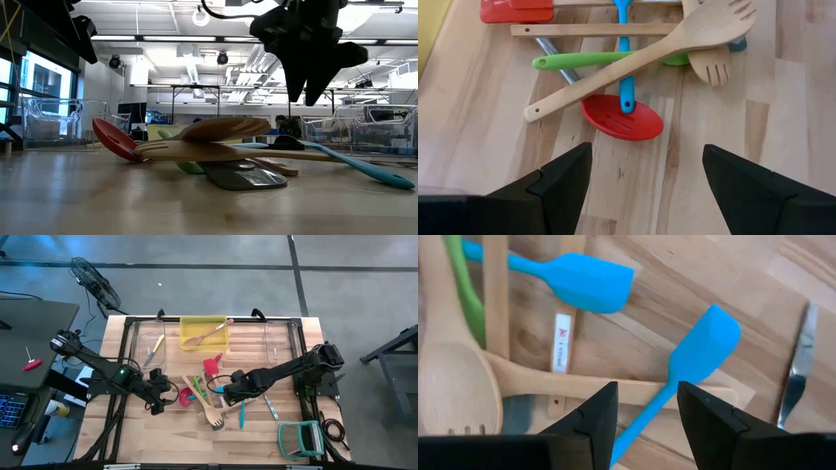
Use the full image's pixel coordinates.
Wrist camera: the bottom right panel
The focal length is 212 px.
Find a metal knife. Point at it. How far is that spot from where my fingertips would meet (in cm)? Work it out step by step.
Where the fingertips would meet: at (651, 389), depth ≈ 10.9 cm
Metal knife: at (800, 359), depth ≈ 18.2 cm
Forward = object depth - fingertip depth = 18.2 - 10.9 = 7.3 cm
Right of the fingertips ≈ 13.7 cm
Down from the fingertips ≈ -1.4 cm
Distance = sqrt(forward^2 + right^2 + down^2) = sqrt(7.3^2 + 13.7^2 + (-1.4)^2) = 15.6 cm
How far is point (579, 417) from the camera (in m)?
0.067
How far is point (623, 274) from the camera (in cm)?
15.5
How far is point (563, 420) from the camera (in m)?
0.066
